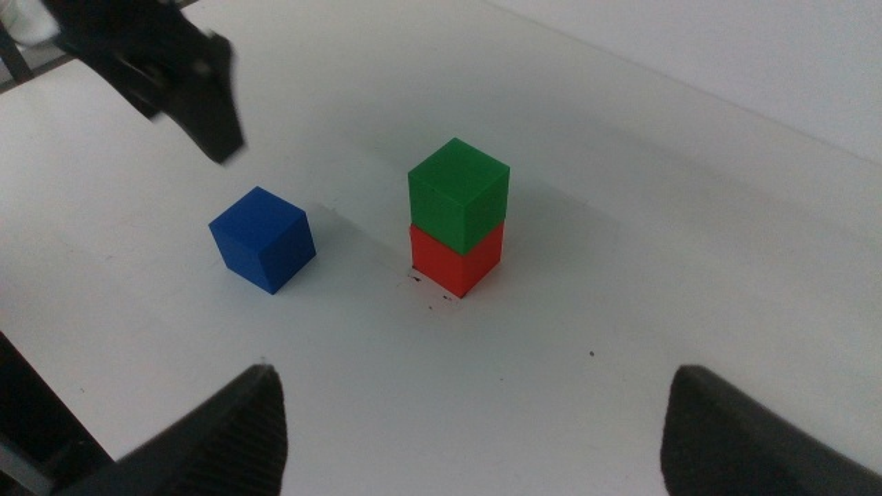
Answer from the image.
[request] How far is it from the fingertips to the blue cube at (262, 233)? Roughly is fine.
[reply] About 36 cm
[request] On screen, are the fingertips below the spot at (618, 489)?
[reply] No
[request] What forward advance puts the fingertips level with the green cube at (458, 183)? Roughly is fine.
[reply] About 30 cm
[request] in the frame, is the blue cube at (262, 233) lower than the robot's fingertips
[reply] No
